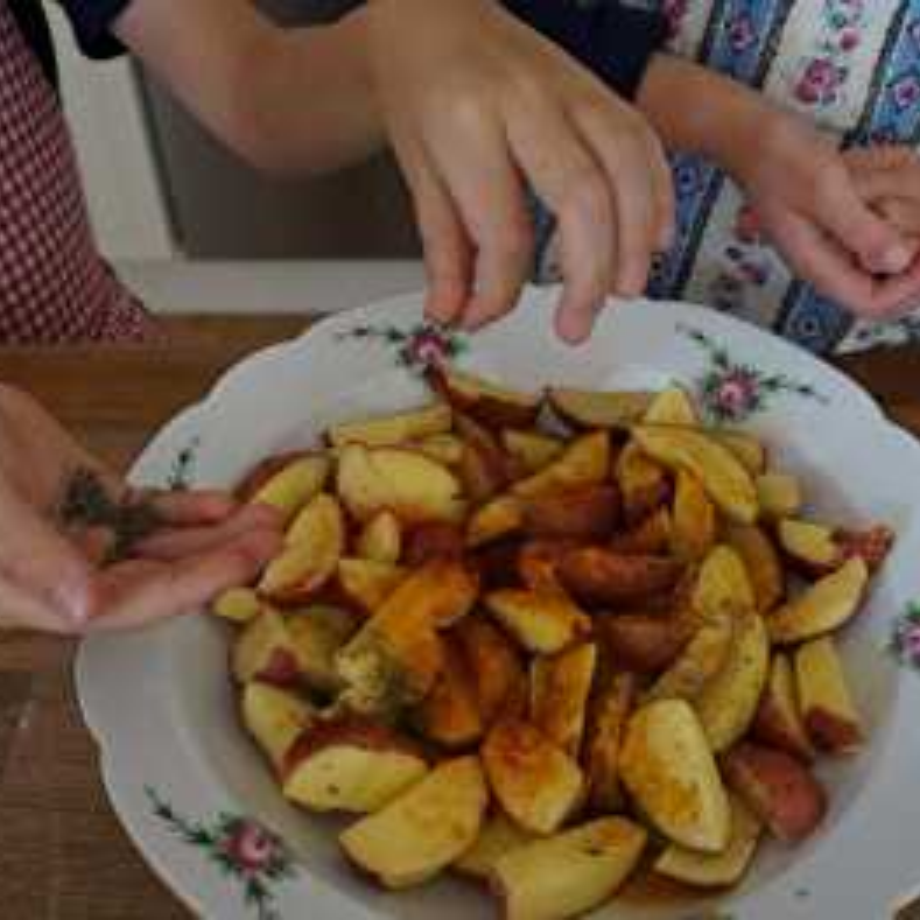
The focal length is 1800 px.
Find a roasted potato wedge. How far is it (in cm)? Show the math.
Pixel: (676, 774)
Opposite edges: (645, 704), (708, 851)
Apparent span = √((708 − 645)² + (851 − 704)²) = 160 px
Actual span ≈ 5.5 cm
Depth = focal length × actual span ÷ apparent span = 1800 × 5.5 ÷ 160 = 61.9 cm
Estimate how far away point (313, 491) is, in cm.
72.1
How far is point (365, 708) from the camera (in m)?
0.639
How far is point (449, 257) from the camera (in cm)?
64.5
